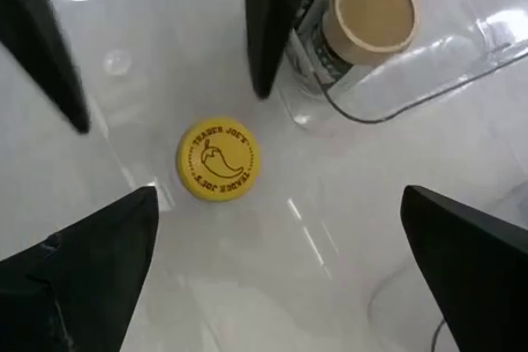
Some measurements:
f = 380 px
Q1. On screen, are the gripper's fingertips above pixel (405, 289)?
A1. Yes

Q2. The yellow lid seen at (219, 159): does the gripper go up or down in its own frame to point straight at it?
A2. Down

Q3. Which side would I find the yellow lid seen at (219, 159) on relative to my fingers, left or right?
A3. Left

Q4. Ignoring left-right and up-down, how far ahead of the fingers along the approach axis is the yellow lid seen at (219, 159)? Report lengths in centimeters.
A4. 10.2 centimeters

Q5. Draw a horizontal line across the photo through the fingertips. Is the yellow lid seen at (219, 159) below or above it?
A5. Above

